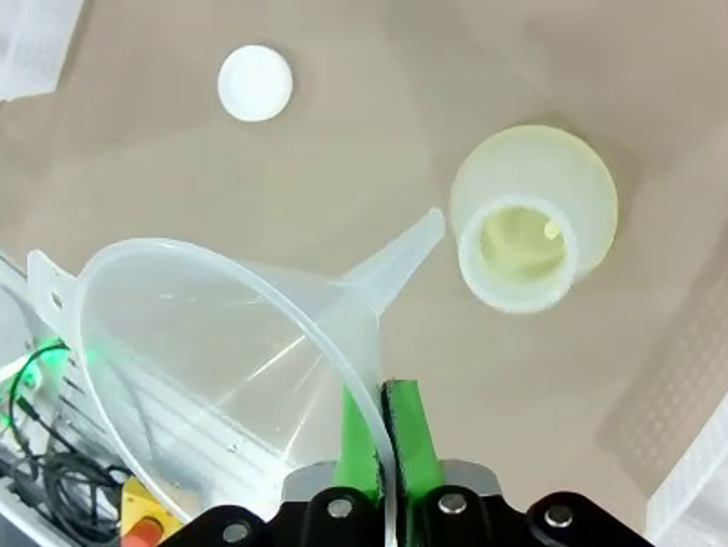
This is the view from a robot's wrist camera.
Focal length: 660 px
Give me the range from the camera to the surface at (x=561, y=440). Measure in millimetres. Reply in plain English.
Measured from the camera, the surface at (x=561, y=440) is 434 mm away.
Need to know if the surface at (x=240, y=255) is further from the camera than the surface at (x=498, y=20). Yes or no?
Yes.
camera distance: the surface at (x=331, y=208) less than the surface at (x=712, y=119)? Yes or no?
No.
